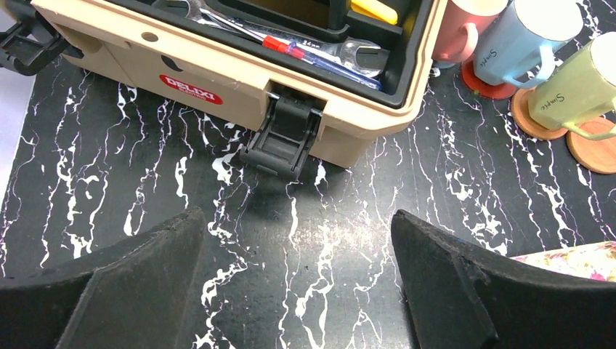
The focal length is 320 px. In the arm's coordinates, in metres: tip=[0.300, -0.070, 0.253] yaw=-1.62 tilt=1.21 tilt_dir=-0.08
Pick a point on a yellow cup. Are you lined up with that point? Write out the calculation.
Yellow cup: at (574, 97)
Spot straight below the gripper: (282, 257)
Error right in the image ≈ 0.348 m
Error up in the image ≈ 0.185 m
Image right, in the arm's axes = (cos(yaw), sin(yaw)) = (cos(-1.62), sin(-1.62)) = (-0.049, -0.999)
Image up, in the arm's axes = (-sin(yaw), cos(yaw)) = (0.999, -0.049)
Move = error right · image right + error up · image up = 0.348 · (-0.049, -0.999) + 0.185 · (0.999, -0.049) = (0.168, -0.357) m
New position = tip + move = (0.300, -0.070) + (0.168, -0.357) = (0.468, -0.427) m
Distance to move = √(0.168² + (-0.357)²) = 0.395 m
Lined up (within 0.02 m)? 0.395 ≥ 0.02, so no
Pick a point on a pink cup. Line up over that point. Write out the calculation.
Pink cup: at (469, 16)
Spot straight below the gripper: (282, 257)
Error right in the image ≈ 0.219 m
Error up in the image ≈ 0.279 m
Image right, in the arm's axes = (cos(yaw), sin(yaw)) = (cos(-1.62), sin(-1.62)) = (-0.049, -0.999)
Image up, in the arm's axes = (-sin(yaw), cos(yaw)) = (0.999, -0.049)
Move = error right · image right + error up · image up = 0.219 · (-0.049, -0.999) + 0.279 · (0.999, -0.049) = (0.268, -0.232) m
New position = tip + move = (0.300, -0.070) + (0.268, -0.232) = (0.568, -0.302) m
Distance to move = √(0.268² + (-0.232)²) = 0.354 m
Lined up already (within 0.02 m)? 0.354 ≥ 0.02, so no
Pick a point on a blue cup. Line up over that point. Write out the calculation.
Blue cup: at (537, 25)
Spot straight below the gripper: (282, 257)
Error right in the image ≈ 0.289 m
Error up in the image ≈ 0.257 m
Image right, in the arm's axes = (cos(yaw), sin(yaw)) = (cos(-1.62), sin(-1.62)) = (-0.049, -0.999)
Image up, in the arm's axes = (-sin(yaw), cos(yaw)) = (0.999, -0.049)
Move = error right · image right + error up · image up = 0.289 · (-0.049, -0.999) + 0.257 · (0.999, -0.049) = (0.243, -0.301) m
New position = tip + move = (0.300, -0.070) + (0.243, -0.301) = (0.543, -0.371) m
Distance to move = √(0.243² + (-0.301)²) = 0.387 m
Lined up already (within 0.02 m)? 0.387 ≥ 0.02, so no
